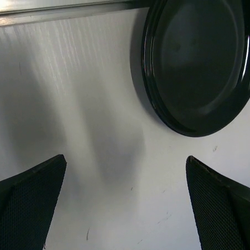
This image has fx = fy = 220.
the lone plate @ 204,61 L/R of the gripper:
Right
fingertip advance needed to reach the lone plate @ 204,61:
10 centimetres
